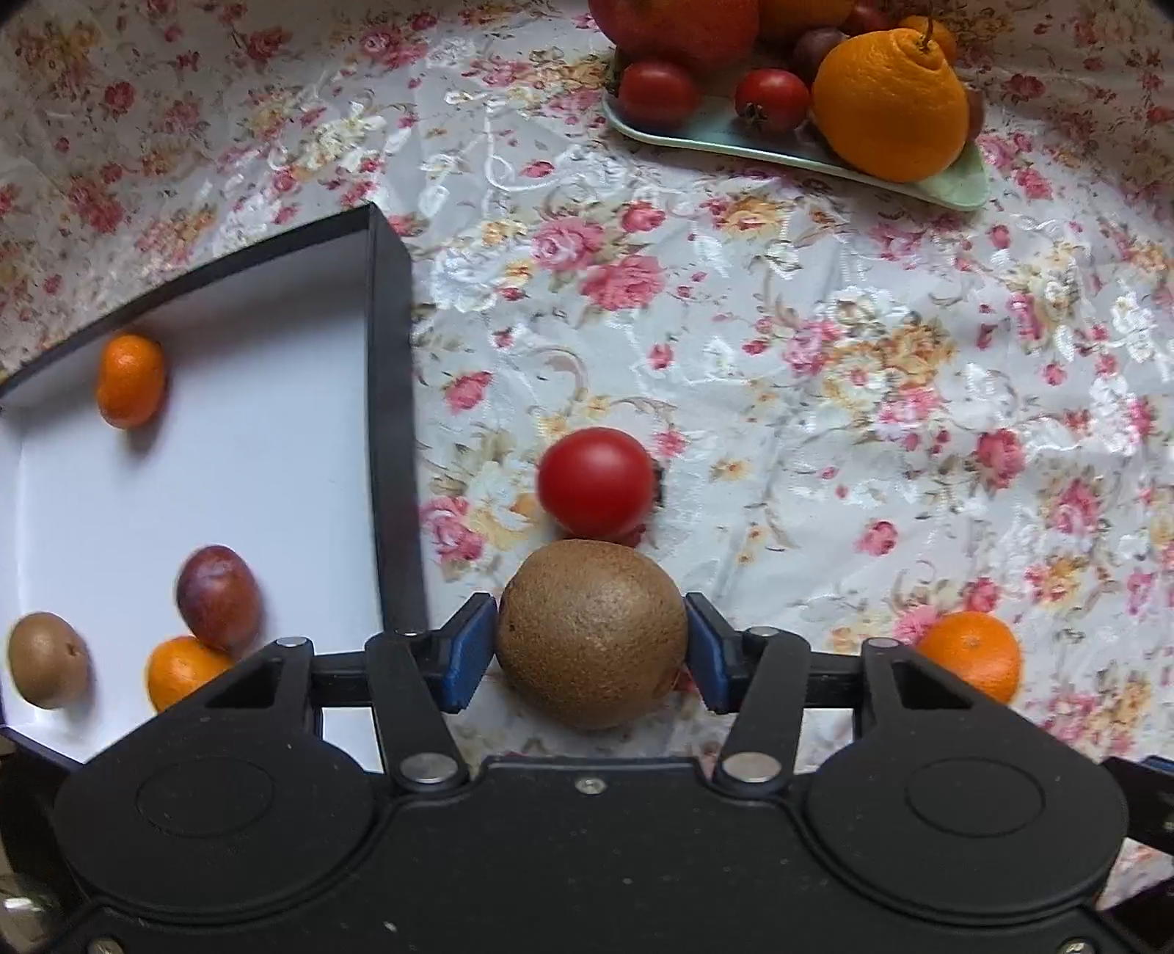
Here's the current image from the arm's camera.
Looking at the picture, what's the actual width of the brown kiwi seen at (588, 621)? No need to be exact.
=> It measures about 46 mm.
